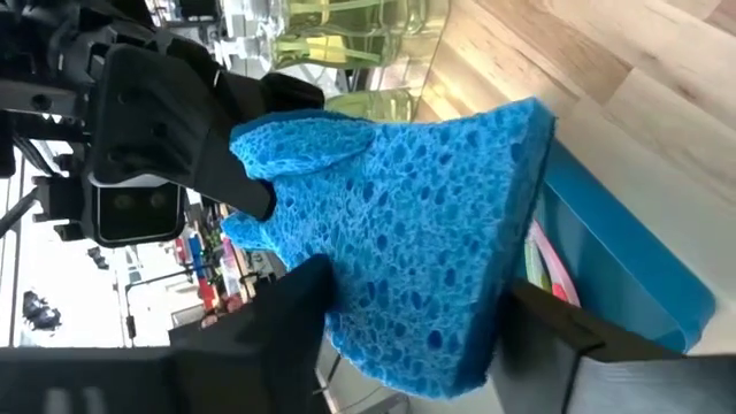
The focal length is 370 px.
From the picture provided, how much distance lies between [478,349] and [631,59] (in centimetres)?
32.4

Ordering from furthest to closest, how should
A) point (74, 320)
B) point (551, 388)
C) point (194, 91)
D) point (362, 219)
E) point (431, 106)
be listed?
point (74, 320) → point (431, 106) → point (194, 91) → point (362, 219) → point (551, 388)

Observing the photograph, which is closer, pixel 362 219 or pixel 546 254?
pixel 362 219

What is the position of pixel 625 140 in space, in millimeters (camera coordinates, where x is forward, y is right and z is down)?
(313, 216, -59)

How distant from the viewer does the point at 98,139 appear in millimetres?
141

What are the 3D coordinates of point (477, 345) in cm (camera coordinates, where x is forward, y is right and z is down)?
(7.7, 2.2, 2.8)

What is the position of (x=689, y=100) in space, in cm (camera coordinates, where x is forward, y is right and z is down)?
(26.8, 23.3, -8.0)

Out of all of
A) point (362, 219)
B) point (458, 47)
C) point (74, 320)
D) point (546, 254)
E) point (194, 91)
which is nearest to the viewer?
point (362, 219)

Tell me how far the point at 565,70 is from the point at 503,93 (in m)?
0.077

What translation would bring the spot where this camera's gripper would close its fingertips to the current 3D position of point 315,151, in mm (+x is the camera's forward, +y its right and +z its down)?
(1, -26, -37)

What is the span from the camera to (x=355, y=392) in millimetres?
3755

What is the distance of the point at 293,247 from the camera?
0.120 m

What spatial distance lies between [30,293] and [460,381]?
4.944 metres

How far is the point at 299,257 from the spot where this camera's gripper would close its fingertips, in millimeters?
33

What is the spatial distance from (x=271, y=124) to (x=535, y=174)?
0.268 feet

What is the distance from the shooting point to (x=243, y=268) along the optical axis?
3.376m

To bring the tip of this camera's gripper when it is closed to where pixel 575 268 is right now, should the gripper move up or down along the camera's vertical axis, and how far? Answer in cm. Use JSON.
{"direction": "down", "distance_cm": 4.1}

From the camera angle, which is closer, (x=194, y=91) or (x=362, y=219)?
(x=362, y=219)

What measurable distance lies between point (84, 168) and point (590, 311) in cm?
43.0

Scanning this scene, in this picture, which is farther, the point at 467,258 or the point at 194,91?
the point at 194,91

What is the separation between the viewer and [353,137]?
106mm

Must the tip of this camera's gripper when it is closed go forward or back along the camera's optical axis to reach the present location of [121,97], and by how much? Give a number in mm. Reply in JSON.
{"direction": "forward", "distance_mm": 29}

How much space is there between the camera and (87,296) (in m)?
3.823

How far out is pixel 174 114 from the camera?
143 millimetres

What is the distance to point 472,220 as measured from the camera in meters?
0.079

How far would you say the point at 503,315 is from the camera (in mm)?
82

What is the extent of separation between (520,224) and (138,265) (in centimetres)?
472.8
